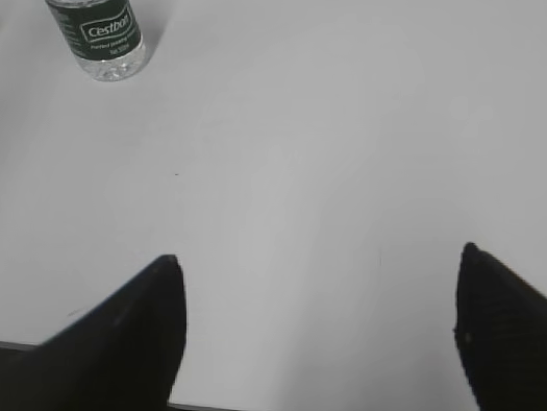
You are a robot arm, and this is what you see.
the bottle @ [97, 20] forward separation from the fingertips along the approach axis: 32.3 centimeters.
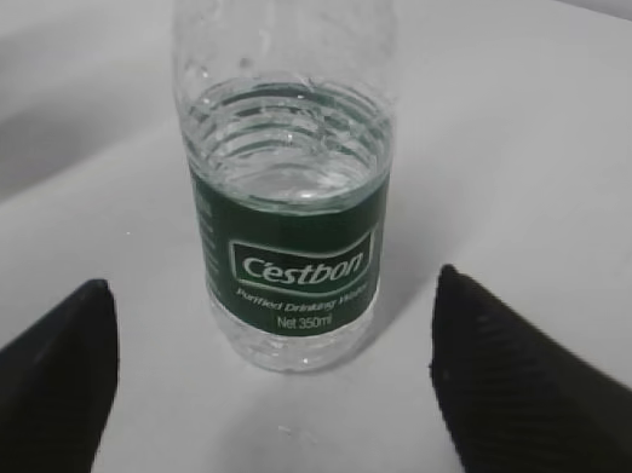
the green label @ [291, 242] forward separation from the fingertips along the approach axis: 3.7 centimeters.
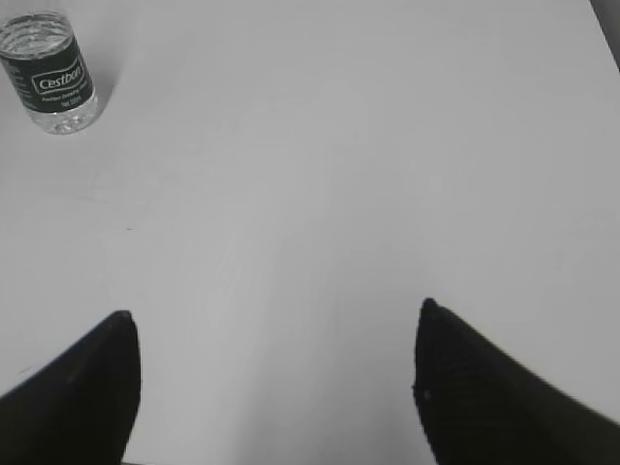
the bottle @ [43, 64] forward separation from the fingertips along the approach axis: 31.9 centimeters.
